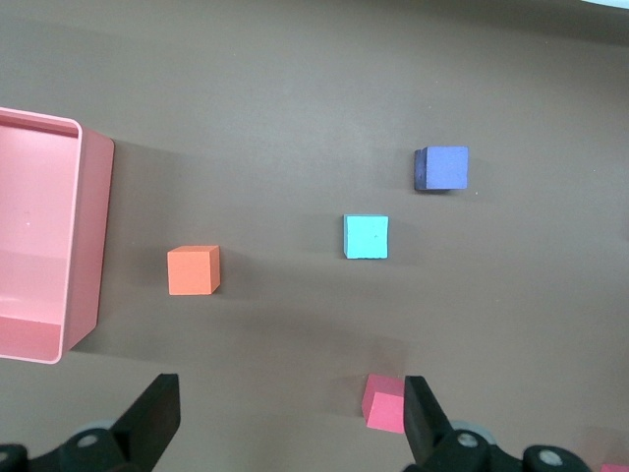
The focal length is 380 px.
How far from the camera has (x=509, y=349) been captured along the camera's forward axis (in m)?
0.63

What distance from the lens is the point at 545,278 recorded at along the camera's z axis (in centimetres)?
61.6

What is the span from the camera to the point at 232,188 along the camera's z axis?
0.58 metres

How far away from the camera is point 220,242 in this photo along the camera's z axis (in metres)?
0.59

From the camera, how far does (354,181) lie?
1.930 ft

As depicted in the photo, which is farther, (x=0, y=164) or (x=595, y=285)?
(x=595, y=285)

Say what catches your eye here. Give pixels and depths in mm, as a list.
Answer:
- pink bin (85, 247): 523 mm

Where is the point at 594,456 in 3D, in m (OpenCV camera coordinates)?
(0.480, 0.376, 0.658)

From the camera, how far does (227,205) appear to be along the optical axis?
23.14 inches

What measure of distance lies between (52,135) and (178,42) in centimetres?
23.1

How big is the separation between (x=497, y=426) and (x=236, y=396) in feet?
1.47

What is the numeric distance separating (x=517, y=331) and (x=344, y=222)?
13.66 inches

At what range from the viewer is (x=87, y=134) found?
48.4 cm

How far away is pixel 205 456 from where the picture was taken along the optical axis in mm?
638

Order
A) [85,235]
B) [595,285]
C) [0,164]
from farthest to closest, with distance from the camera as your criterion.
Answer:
[595,285] > [0,164] > [85,235]

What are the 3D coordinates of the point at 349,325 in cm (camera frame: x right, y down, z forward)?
(5.1, 13.9, 61.7)

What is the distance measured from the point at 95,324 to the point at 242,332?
0.763 ft

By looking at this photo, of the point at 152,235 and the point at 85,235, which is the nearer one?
the point at 85,235
